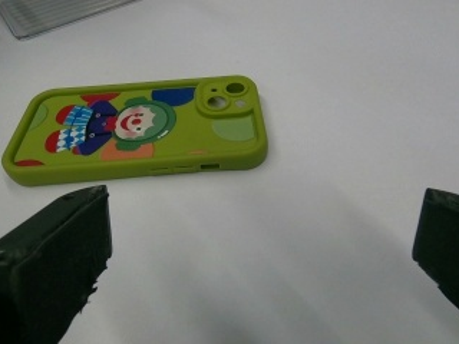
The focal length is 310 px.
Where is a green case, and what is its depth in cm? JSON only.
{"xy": [111, 132], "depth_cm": 18.9}
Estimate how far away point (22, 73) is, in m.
0.252
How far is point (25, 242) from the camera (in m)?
0.061
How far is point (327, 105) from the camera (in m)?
0.215
